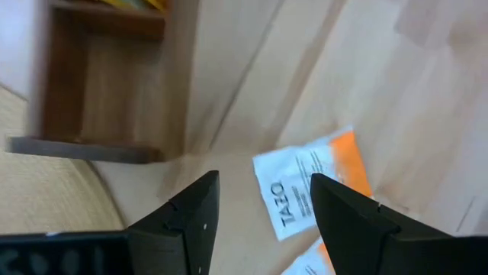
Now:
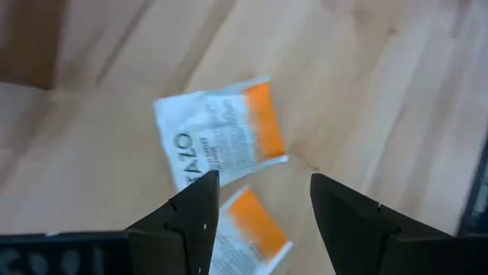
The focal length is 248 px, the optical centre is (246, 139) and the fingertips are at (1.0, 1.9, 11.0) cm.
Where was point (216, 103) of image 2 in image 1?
[304, 155]
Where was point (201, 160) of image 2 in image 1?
[292, 205]
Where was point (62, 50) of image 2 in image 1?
[187, 124]
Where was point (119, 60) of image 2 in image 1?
[224, 126]
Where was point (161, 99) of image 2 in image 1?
[258, 155]
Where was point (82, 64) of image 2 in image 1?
[201, 133]
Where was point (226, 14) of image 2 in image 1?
[311, 69]
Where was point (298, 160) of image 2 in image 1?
[387, 201]
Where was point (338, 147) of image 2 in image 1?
[434, 186]
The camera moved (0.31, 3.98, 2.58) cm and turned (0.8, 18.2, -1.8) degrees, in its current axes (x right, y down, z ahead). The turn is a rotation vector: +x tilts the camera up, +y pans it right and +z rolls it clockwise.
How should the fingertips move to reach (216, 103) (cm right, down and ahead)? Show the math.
In image 1: (304, 155)
Lens distortion: small
Without the rotation = (304, 155) rotated by (-0.8, -18.2, 1.8) degrees = (224, 159)
Parallax in y = 159 - 103 = 56 px
Pixels from centre = 159 - 139 = 20 px
Depth = (focal length * move down - pixels from centre * move ahead) / parallax = (248 * 3.98 - 20 * 2.58) / 56 = (987.04 - 51.6) / 56 = 935.44 / 56 = 16.7 cm
Right of the camera = (x - centre x) * depth / focal length = (216 - 246) * 16.7 / 248 = -2.0 cm
Down from the camera = (y - centre y) * depth / focal length = (103 - 139) * 16.7 / 248 = -2.4 cm
Offset = (right, down, depth) - fingertips = (-2.0, -2.4, 16.7) - (1.0, 1.9, 11.0) = (-3.0, -4.3, 5.7) cm
If I closed now, would that point be between the fingertips? no
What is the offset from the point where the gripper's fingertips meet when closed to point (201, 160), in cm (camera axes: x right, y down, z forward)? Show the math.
In image 1: (292, 205)
Lens distortion: small
Without the rotation = (292, 205) rotated by (-0.8, -18.2, 1.8) degrees = (210, 208)
Parallax in y = 208 - 160 = 48 px
Pixels from centre = 208 - 139 = 69 px
Depth = (focal length * move down - pixels from centre * move ahead) / parallax = (248 * 3.98 - 69 * 2.58) / 48 = (987.04 - 178.02) / 48 = 809.02 / 48 = 16.9 cm
Right of the camera = (x - centre x) * depth / focal length = (201 - 246) * 16.9 / 248 = -3.1 cm
Down from the camera = (y - centre y) * depth / focal length = (160 - 139) * 16.9 / 248 = 1.4 cm
Offset = (right, down, depth) - fingertips = (-3.1, 1.4, 16.9) - (1.0, 1.9, 11.0) = (-4.1, -0.5, 5.9) cm
If I closed now, would that point be between the fingertips? no
